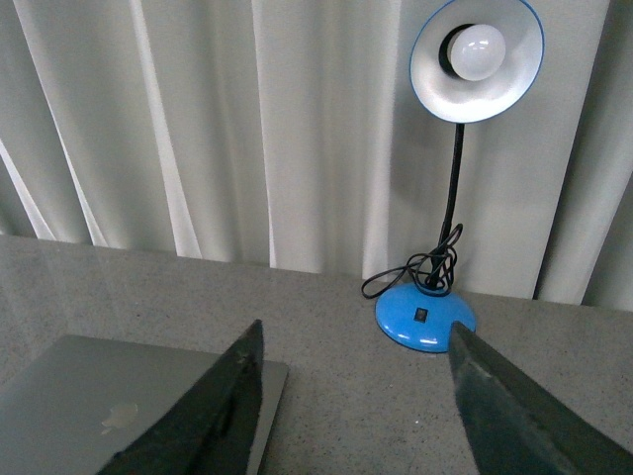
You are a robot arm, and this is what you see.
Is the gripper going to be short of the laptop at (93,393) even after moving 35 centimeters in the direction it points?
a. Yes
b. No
b
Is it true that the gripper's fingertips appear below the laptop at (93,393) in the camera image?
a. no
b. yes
a
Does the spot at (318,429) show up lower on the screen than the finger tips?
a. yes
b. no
a
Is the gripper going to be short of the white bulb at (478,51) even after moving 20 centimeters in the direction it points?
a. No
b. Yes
b
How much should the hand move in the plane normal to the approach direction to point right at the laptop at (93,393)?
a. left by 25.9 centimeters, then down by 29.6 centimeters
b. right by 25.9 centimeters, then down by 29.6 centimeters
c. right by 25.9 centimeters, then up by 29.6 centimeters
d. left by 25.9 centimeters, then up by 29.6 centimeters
a
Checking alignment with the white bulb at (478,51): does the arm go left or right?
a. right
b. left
a
